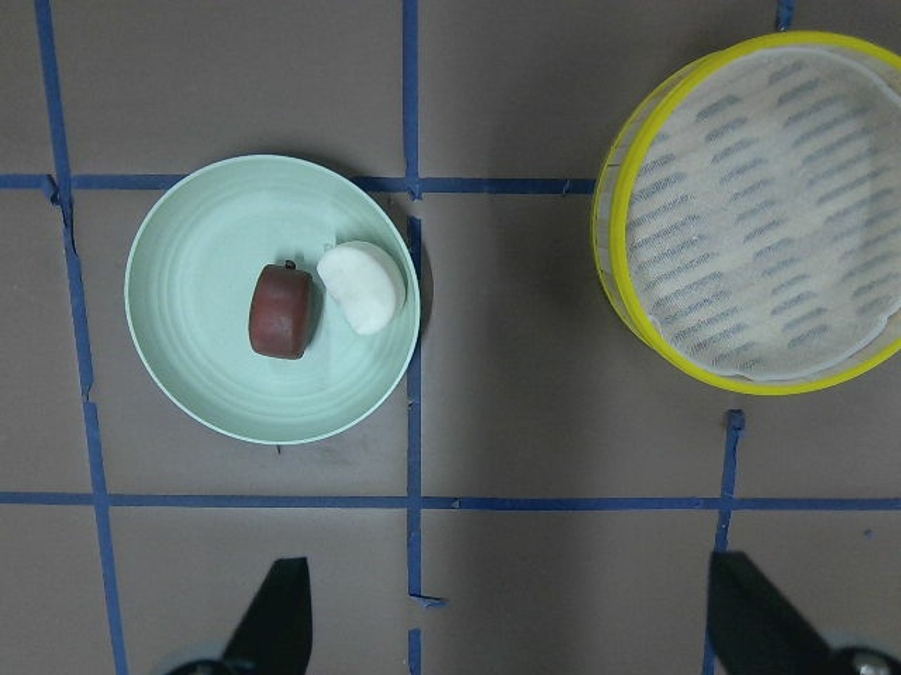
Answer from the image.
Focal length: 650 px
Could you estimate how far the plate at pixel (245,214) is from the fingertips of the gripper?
35.7 centimetres

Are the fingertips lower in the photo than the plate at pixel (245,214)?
yes

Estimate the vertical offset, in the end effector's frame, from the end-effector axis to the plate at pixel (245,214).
up by 11.0 centimetres

